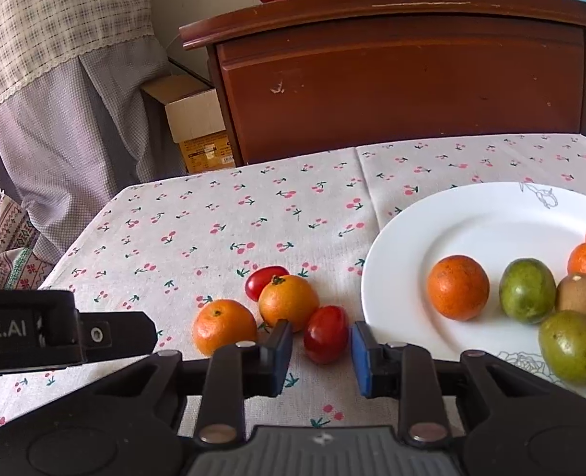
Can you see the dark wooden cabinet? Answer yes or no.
Yes
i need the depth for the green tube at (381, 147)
This photo doesn't show any green tube.
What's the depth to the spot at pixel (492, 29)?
Around 0.284 meters.
